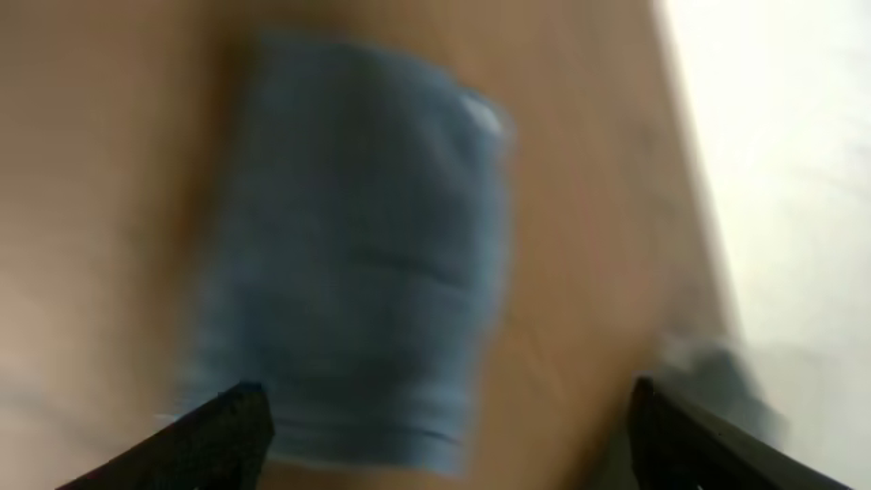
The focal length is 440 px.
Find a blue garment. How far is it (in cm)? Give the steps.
Location: (351, 287)
Edge pixels: (312, 463), (403, 56)
Span in pixels = sqrt((403 - 312)^2 + (463 - 56)^2) = 417 px
Real span: about 21.6 cm
Depth = focal length * real span / span in pixels = 440 * 21.6 / 417 = 22.8 cm
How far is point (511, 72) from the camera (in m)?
0.298
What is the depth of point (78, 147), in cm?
15.5
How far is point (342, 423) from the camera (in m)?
0.226
